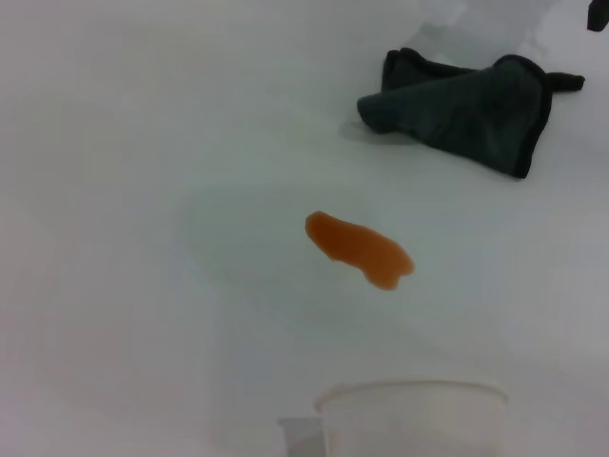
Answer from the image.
What's the distance to the translucent plastic cup at pixel [409, 409] from the camera position?
A. 137 millimetres
B. 260 millimetres
Answer: B. 260 millimetres
Looking at this photo, would you say the spot at pixel [96, 418] is nearer to the camera than the rag at pixel [466, 109]?
A. Yes
B. No
Answer: A. Yes
Can you tell me which is farther away, the spot at pixel [408, 308] or the spot at pixel [65, 396]?
A. the spot at pixel [408, 308]
B. the spot at pixel [65, 396]
Answer: A. the spot at pixel [408, 308]
Depth of the spot at pixel [243, 216] from the viewer?
A. 217 millimetres
B. 649 millimetres
C. 451 millimetres
D. 313 millimetres
Answer: D. 313 millimetres
Give me the depth of the spot at pixel [91, 246].
A. 450 millimetres
B. 1102 millimetres
C. 287 millimetres
D. 704 millimetres
Answer: C. 287 millimetres
Say the depth of the spot at pixel [488, 210].
A. 544 millimetres
B. 342 millimetres
Answer: B. 342 millimetres
If you measured straight from the rag at pixel [466, 109] to the translucent plastic cup at pixel [409, 409] with a ruler, what would you get?
A. 192 millimetres
B. 494 millimetres
C. 119 millimetres
D. 308 millimetres
Answer: A. 192 millimetres
